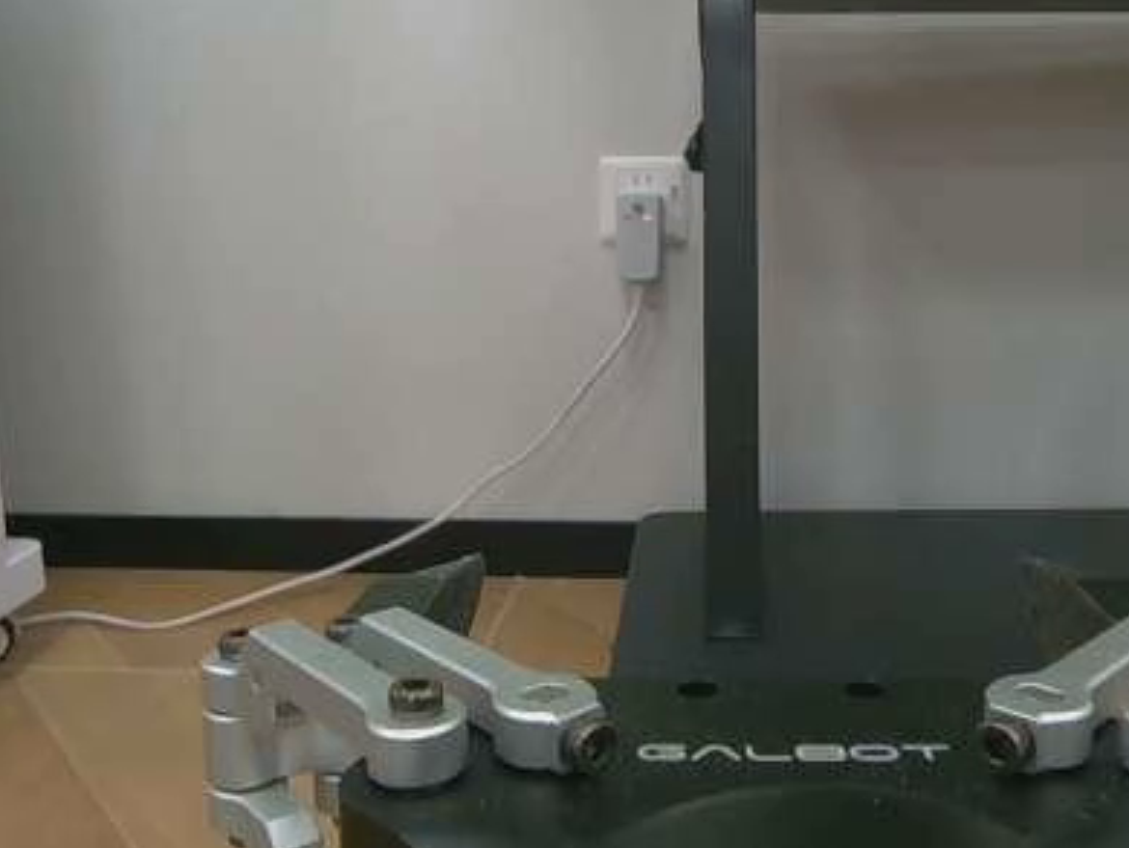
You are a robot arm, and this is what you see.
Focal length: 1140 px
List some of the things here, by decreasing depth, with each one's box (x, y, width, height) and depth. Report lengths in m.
- white wall socket: [596, 156, 96, 90], 1.123 m
- white power plug: [617, 194, 52, 90], 1.100 m

